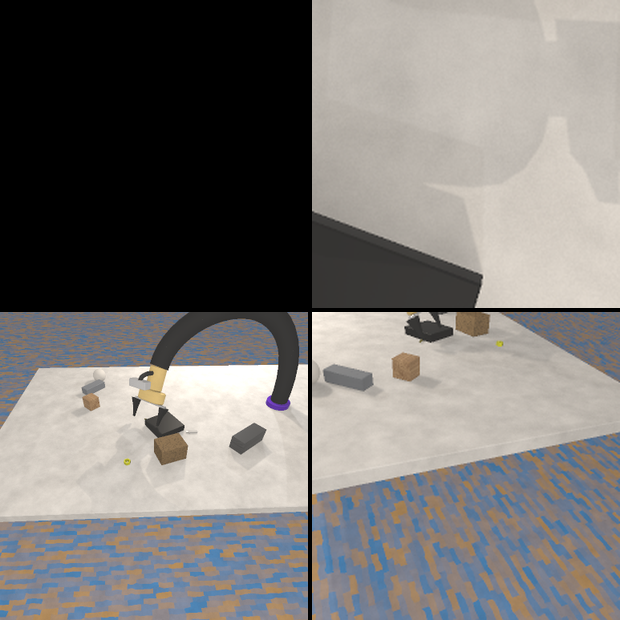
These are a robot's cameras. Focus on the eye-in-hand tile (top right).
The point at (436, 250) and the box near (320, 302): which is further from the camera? the point at (436, 250)
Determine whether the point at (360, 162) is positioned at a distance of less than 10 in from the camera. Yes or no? yes
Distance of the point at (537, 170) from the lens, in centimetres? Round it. 15 cm
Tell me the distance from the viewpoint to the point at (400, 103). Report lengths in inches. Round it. 6 in
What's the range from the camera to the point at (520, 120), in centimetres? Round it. 16 cm
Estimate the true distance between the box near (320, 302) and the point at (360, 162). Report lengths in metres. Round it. 0.05 m
